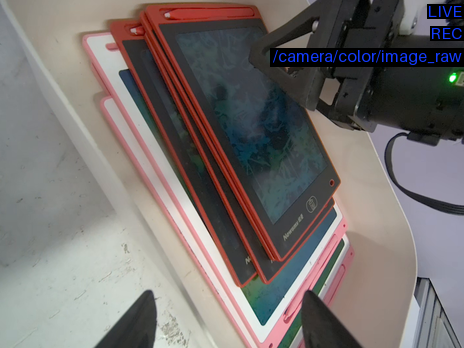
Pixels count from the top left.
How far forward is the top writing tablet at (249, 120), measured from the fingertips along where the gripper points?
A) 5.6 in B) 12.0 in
A)
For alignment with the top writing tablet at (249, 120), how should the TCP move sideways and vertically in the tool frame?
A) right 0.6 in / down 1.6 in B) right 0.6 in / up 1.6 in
B)
